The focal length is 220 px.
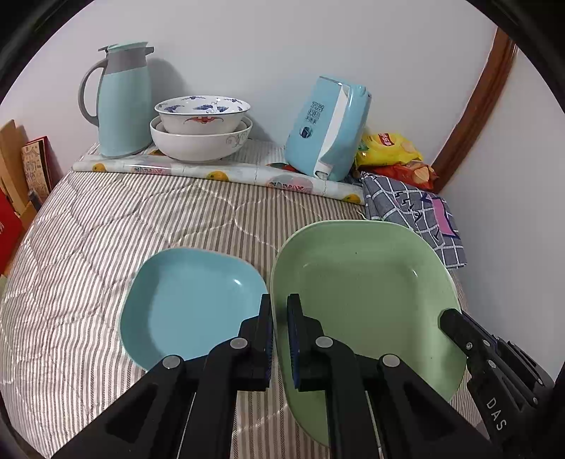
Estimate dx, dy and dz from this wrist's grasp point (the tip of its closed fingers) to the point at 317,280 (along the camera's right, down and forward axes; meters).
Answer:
(0.028, -0.010, 0.021)

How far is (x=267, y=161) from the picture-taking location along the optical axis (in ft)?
1.370

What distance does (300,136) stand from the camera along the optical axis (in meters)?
0.363

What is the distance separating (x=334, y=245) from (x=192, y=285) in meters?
0.159

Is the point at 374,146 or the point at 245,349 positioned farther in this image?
the point at 374,146

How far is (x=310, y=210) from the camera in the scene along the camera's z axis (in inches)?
14.06

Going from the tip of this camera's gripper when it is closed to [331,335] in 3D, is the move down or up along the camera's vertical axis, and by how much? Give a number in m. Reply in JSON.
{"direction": "down", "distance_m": 0.025}

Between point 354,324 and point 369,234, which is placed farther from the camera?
point 369,234

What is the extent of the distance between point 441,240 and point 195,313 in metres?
0.462

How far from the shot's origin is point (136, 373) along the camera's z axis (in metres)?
0.156

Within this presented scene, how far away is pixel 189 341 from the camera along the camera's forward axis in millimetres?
191

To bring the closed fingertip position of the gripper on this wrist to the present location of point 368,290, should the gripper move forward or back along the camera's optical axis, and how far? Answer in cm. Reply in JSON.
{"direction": "forward", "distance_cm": 2.2}

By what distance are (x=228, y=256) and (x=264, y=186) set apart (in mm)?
172

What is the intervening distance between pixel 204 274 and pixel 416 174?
45.0 cm

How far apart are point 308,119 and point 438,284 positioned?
0.336 meters

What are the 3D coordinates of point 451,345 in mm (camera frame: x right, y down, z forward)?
(133, 77, 115)

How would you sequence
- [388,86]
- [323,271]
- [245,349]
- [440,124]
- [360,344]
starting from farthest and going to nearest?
1. [440,124]
2. [388,86]
3. [323,271]
4. [360,344]
5. [245,349]

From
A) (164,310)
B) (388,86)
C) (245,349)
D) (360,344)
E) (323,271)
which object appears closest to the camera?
(245,349)

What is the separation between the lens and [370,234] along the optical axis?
160 mm

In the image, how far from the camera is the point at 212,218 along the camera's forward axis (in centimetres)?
29.8

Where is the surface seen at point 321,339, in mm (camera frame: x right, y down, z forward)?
(17, 36, 78)

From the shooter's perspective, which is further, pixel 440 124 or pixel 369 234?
pixel 440 124

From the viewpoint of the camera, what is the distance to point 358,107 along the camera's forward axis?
0.258 metres

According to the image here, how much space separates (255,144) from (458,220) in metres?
0.609

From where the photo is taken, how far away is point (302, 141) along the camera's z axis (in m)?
0.365

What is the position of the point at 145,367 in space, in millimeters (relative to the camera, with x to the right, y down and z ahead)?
(-115, 104, 139)

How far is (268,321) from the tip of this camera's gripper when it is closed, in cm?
3.9
